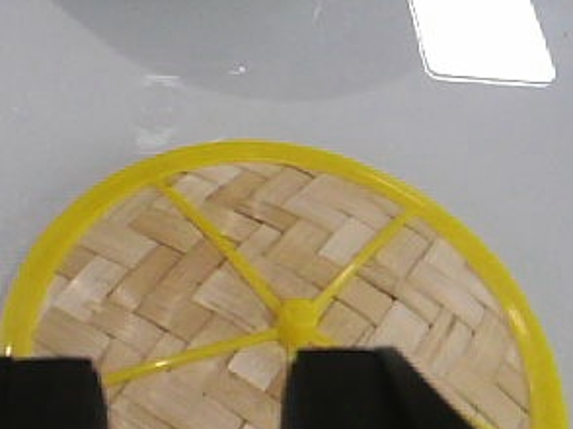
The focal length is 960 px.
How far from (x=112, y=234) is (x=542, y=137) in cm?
23.7

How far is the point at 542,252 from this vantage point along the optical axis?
459 mm

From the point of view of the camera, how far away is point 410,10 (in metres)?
0.54

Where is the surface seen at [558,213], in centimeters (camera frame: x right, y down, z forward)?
(12.8, -0.1, 47.5)

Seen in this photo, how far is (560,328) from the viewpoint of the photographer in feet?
1.43

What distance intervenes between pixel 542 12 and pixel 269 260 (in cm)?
27.4

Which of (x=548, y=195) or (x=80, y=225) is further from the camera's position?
(x=548, y=195)

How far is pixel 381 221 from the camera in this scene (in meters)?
0.42

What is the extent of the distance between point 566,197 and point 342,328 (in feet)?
0.56

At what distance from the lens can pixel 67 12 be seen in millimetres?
487

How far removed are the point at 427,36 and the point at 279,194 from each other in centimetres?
16.8

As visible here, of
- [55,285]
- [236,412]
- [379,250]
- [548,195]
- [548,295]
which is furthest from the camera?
[548,195]

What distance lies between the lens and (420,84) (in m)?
0.51

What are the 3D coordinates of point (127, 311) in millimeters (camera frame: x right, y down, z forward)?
(-60, 37, 360)

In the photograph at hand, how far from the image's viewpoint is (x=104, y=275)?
37.1cm

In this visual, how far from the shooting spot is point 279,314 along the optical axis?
14.17 inches

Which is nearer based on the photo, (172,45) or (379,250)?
(379,250)

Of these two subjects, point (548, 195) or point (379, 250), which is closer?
point (379, 250)

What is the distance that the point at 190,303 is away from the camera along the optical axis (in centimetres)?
36.4

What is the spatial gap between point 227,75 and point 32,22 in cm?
10.4

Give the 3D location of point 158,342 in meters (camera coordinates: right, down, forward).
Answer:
(-0.047, 0.047, 0.352)

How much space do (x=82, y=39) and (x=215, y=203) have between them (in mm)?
135

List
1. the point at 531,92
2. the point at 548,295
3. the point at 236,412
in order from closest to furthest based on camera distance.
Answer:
the point at 236,412
the point at 548,295
the point at 531,92
